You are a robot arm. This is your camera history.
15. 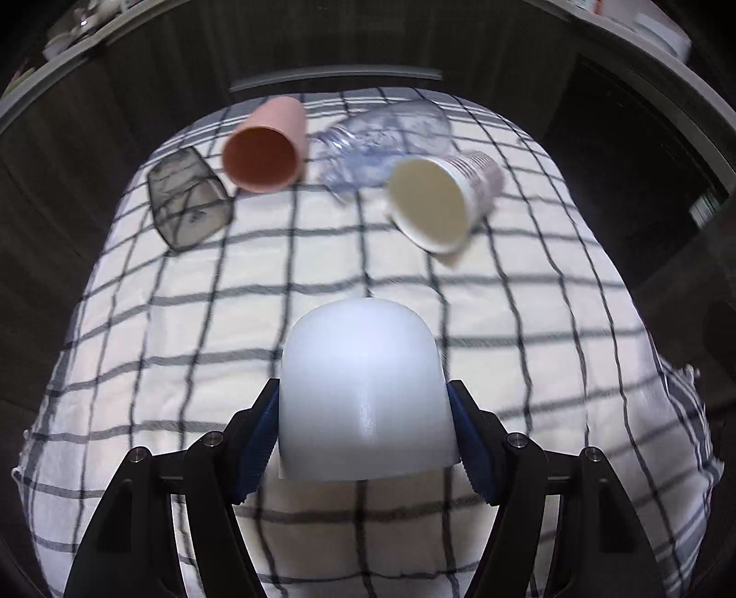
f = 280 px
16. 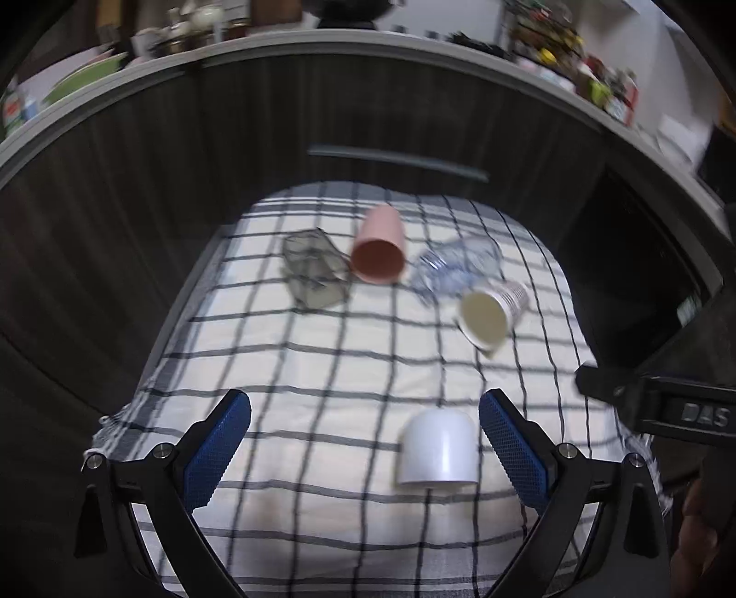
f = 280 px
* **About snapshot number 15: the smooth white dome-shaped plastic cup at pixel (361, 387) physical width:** 0.058 meters
